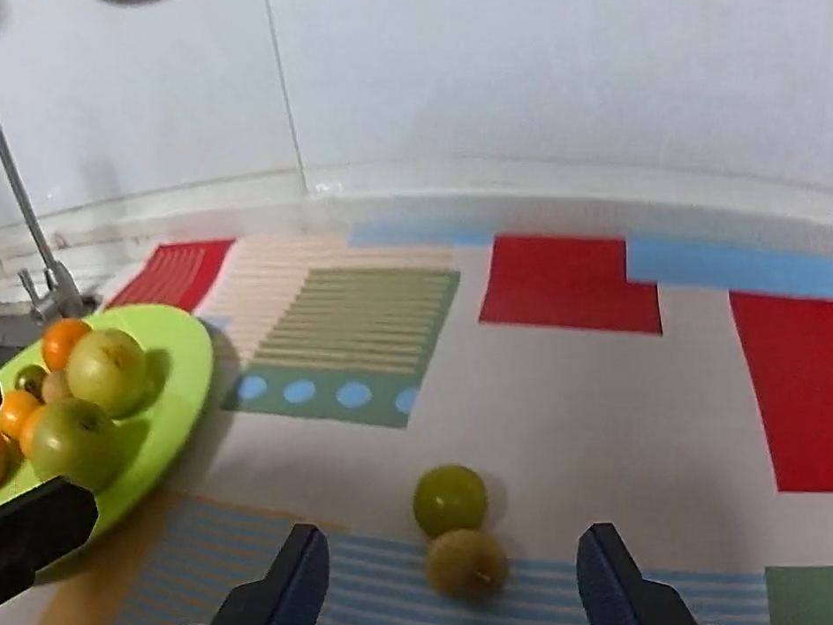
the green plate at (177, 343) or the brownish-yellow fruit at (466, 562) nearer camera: the brownish-yellow fruit
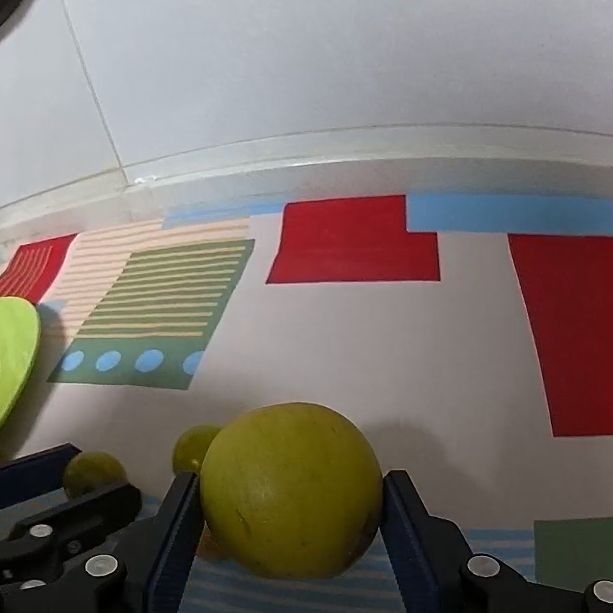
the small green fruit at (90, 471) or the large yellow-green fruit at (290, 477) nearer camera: the large yellow-green fruit
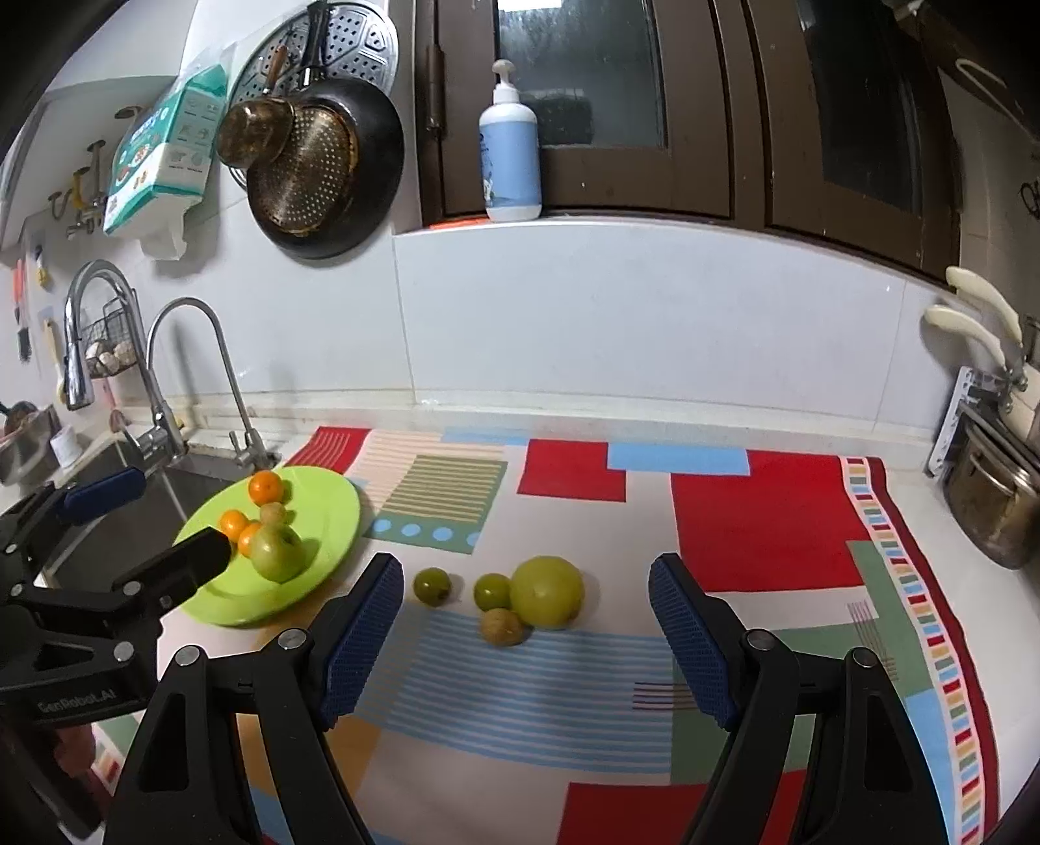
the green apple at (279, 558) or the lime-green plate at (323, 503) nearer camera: the green apple
